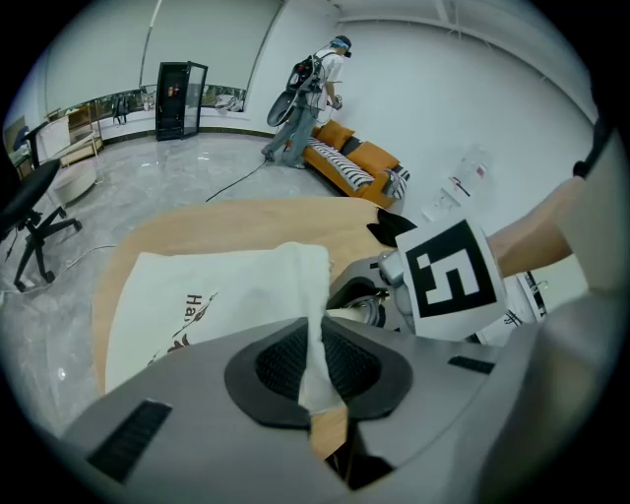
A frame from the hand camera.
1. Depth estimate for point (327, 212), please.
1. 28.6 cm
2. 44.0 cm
2. 44.0 cm
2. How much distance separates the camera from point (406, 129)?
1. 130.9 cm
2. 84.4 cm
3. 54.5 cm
1. 130.9 cm
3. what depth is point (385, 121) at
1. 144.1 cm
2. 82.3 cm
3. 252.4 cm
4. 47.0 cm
1. 144.1 cm
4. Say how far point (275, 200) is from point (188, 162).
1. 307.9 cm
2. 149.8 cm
2. 149.8 cm
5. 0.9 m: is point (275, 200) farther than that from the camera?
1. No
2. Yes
1. No
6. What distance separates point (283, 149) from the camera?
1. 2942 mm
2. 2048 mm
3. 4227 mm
2. 2048 mm
